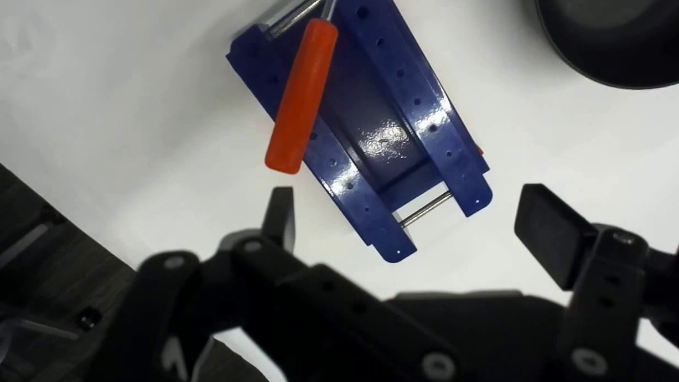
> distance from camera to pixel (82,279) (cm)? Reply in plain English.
Pixel (82,279) lies at roughly 121.4 cm from the camera.
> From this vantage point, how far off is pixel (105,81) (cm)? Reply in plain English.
The camera is separated from pixel (105,81) by 28.3 cm.
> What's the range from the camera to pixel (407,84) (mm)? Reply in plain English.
Looking through the camera, pixel (407,84) is about 247 mm away.
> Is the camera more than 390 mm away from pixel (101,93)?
Nope.
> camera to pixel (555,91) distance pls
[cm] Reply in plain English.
The camera is separated from pixel (555,91) by 30.8 cm.
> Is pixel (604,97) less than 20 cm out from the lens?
Nope.
